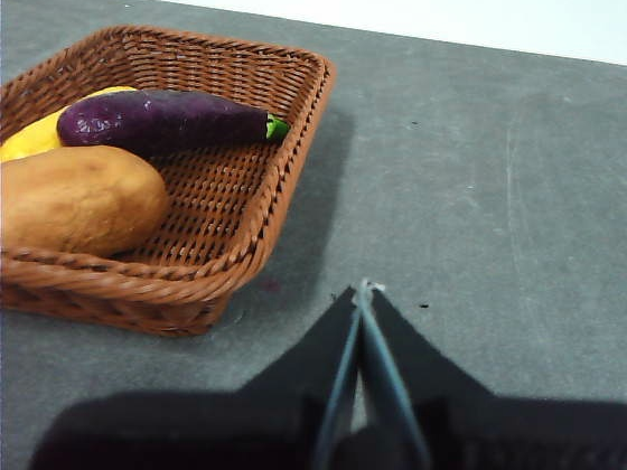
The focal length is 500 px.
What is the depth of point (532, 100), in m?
0.571
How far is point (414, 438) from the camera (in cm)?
7.1
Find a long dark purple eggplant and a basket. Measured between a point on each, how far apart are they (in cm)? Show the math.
Long dark purple eggplant: at (161, 120), depth ≈ 29.1 cm
Basket: at (301, 144), depth ≈ 29.1 cm
Offset in the image plane ≈ 8.1 cm
Depth offset = 29.1 - 29.1 = 0.0 cm
Straight-line distance = √(offset in the image plane² + depth offset²) = √(8.1² + 0.0²) = 8.1 cm
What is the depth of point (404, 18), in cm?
69.3
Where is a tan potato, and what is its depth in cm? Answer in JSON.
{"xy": [72, 199], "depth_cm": 22.4}
